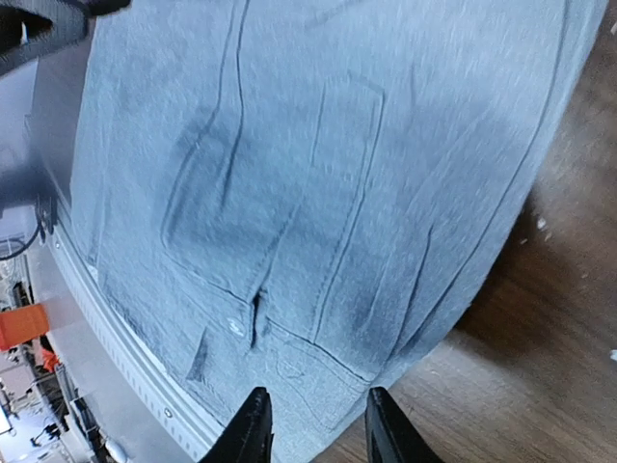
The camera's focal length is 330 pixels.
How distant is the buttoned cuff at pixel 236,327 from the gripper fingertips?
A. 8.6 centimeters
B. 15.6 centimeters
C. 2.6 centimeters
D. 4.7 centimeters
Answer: A
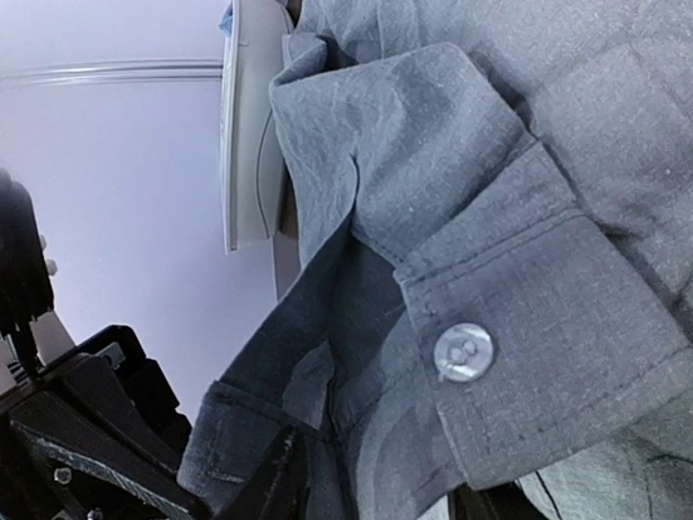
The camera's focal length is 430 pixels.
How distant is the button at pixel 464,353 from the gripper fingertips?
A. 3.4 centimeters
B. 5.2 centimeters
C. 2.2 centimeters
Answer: A
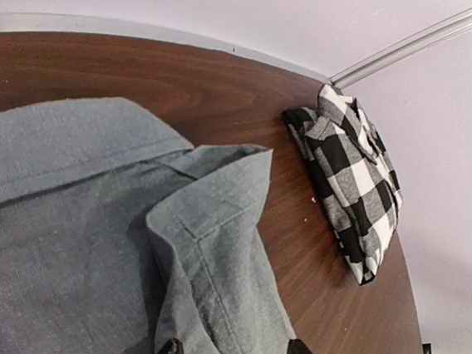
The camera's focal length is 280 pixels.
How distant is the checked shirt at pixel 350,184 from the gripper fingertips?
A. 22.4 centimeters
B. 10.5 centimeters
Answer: A
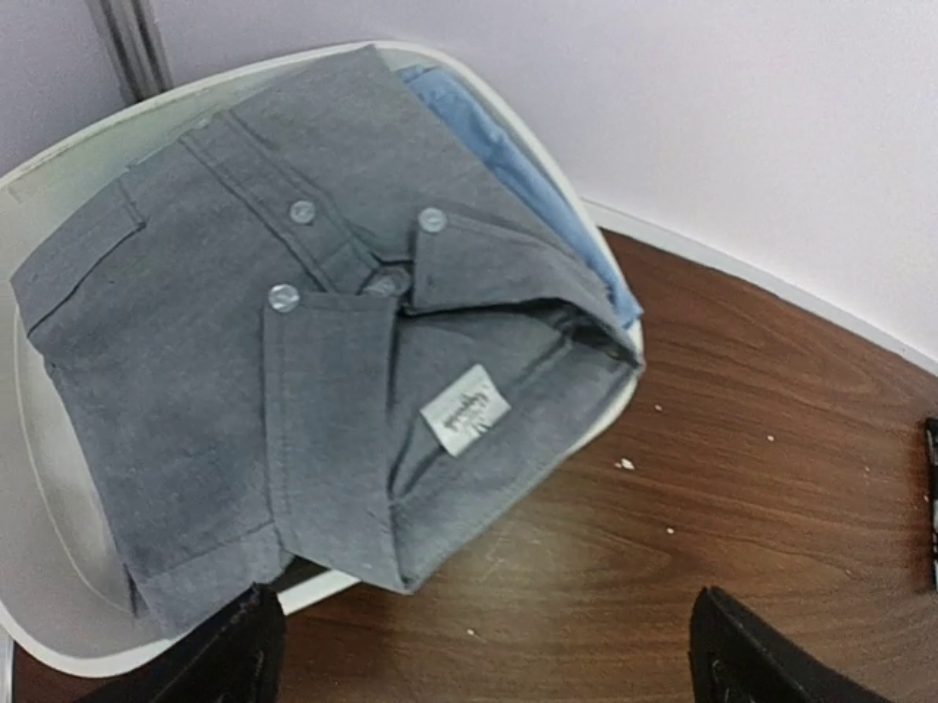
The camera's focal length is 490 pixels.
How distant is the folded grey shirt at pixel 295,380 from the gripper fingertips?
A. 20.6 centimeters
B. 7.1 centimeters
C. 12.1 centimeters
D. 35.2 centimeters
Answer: C
